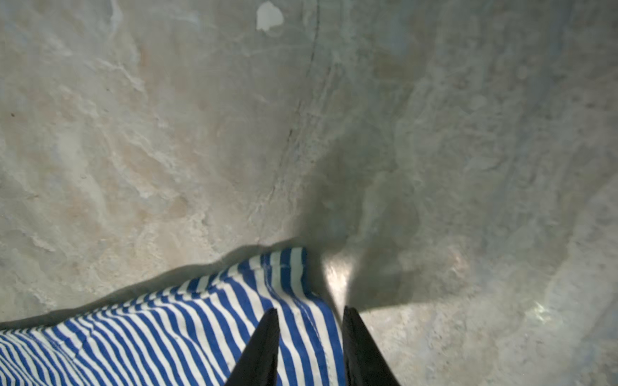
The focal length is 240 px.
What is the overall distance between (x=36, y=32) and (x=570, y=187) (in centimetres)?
18.8

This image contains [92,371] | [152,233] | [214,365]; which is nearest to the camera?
[152,233]

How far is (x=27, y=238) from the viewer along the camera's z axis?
0.425 feet

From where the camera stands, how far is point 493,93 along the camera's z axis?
0.217 ft

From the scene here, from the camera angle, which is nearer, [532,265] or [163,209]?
[532,265]

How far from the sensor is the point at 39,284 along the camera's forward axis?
0.464ft

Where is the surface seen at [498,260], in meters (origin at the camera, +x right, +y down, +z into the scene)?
(0.064, 0.021, 0.082)

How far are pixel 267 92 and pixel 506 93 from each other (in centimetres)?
6.9

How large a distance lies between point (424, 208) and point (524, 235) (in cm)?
3.1

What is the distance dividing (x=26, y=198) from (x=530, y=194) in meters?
0.214

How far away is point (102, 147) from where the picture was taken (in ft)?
0.327

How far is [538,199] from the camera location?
7.3cm

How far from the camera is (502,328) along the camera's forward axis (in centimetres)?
9.0

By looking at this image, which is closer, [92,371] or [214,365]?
[214,365]

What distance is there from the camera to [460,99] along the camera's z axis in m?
0.068

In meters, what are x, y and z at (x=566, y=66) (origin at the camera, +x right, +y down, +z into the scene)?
(0.067, -0.031, 0.061)

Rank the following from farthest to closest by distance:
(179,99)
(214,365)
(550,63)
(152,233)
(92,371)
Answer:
(92,371), (214,365), (152,233), (179,99), (550,63)

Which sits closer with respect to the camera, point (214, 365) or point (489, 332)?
point (489, 332)

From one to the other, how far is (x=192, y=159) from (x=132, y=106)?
29 mm

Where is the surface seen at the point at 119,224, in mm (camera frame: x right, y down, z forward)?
(-89, 13, 112)

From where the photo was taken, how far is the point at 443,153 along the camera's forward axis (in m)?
0.074

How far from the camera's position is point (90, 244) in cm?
12.1
